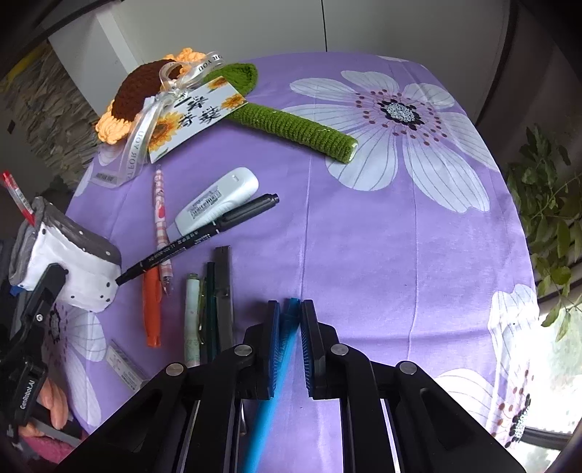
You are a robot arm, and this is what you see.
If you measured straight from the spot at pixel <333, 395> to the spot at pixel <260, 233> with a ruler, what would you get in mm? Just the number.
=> 111
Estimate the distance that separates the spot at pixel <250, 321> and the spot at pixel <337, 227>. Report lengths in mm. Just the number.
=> 82
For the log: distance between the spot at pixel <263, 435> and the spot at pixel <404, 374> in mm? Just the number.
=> 89
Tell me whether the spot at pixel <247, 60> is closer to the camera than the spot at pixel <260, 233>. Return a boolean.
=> false
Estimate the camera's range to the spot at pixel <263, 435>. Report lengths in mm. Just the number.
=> 94
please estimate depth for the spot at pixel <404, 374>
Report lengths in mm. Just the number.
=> 62
